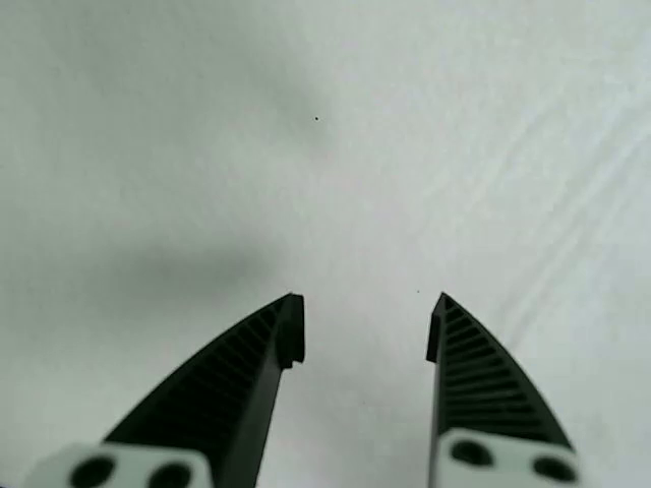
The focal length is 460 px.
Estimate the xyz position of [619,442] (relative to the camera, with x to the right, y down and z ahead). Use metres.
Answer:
(0.134, 0.090, 0.208)

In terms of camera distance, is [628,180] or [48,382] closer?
[628,180]

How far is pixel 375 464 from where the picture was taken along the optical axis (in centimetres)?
21.8

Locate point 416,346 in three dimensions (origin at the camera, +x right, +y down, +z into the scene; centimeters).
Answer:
(3.9, 4.4, 19.6)

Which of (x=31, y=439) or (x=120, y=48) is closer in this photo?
(x=120, y=48)

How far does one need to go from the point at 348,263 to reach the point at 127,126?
0.10 m

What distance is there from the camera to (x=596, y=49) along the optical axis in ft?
0.51

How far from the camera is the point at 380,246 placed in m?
0.18

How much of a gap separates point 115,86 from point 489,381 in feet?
0.51

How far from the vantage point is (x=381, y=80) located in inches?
6.38

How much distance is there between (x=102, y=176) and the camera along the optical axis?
0.18m

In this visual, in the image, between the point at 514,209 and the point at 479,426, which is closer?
the point at 479,426

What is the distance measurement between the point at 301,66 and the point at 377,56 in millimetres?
27

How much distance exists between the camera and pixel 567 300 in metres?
0.19

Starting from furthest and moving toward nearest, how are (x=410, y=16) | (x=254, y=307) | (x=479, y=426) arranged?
1. (x=254, y=307)
2. (x=410, y=16)
3. (x=479, y=426)

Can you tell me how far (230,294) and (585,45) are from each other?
16.0cm

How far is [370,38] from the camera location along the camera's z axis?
0.16m

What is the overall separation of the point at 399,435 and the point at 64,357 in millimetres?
155

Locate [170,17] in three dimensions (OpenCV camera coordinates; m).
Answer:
(-0.053, -0.078, 0.158)

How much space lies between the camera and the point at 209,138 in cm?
17.1

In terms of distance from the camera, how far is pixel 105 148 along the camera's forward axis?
0.17m

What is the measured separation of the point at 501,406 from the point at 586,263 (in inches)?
4.69

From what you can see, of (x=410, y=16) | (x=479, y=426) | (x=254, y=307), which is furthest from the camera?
(x=254, y=307)
